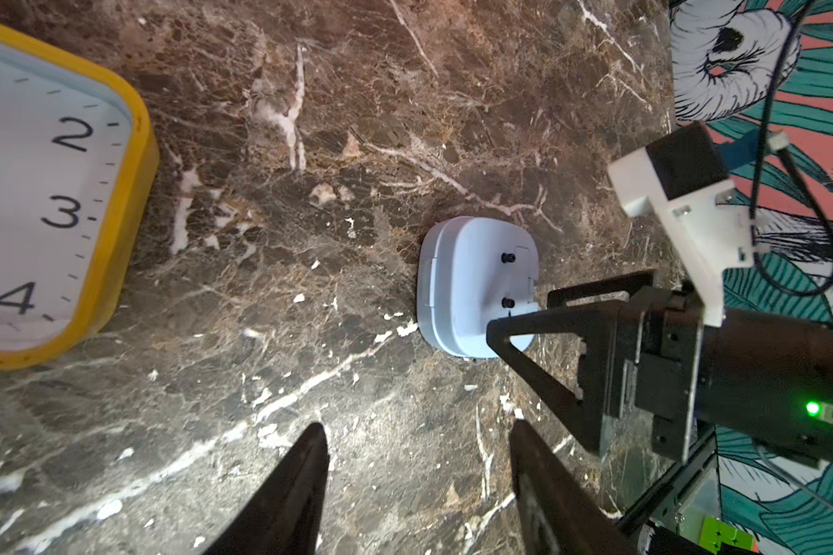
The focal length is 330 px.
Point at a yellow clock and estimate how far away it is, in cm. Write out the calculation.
Position in the image: (27, 208)
Edges: (54, 47), (54, 358)
Span in the image = 358 - 47 = 311 px
Actual span ~ 9.5 cm
Distance = focal length * actual span / span in the image = 330 * 9.5 / 311 = 10.1 cm
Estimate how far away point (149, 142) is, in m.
0.125
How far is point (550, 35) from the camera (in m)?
0.353
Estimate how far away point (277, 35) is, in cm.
19.1
